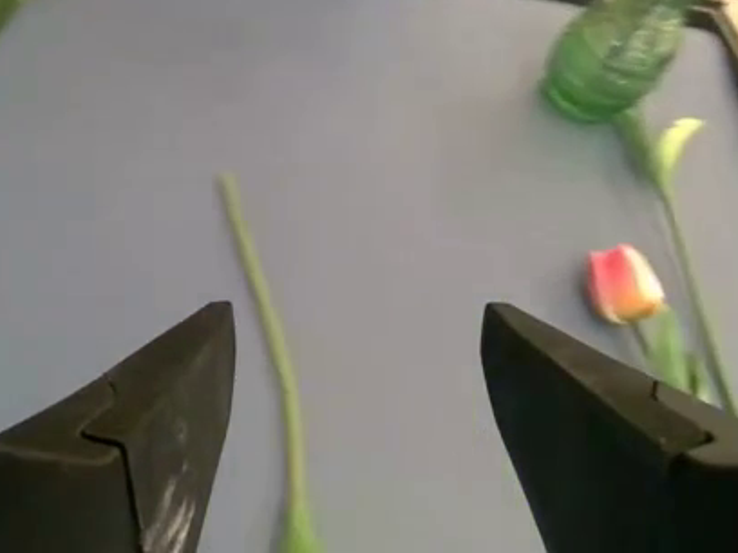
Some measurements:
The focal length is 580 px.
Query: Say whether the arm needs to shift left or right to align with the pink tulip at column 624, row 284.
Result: The pink tulip at column 624, row 284 is positioned to the gripper's right.
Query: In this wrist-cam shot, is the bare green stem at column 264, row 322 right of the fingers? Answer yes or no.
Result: no
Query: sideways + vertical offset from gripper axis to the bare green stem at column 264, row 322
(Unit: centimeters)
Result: To line the gripper up with the bare green stem at column 264, row 322 in its own frame, it should move 3.4 centimeters to the left and 9.3 centimeters down.
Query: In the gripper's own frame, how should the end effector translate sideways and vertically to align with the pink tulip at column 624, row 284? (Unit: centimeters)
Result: Aligning the claw with the pink tulip at column 624, row 284 in the gripper's frame takes 16.6 centimeters to the right and 8.9 centimeters down.
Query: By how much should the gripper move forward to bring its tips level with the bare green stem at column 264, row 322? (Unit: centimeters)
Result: The gripper's remaining advance to be level with the bare green stem at column 264, row 322 is 16.4 centimeters.
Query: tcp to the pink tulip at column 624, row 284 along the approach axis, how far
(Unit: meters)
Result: Only counting the approach direction, the pink tulip at column 624, row 284 is forward of the fingertip plane by 0.200 meters.
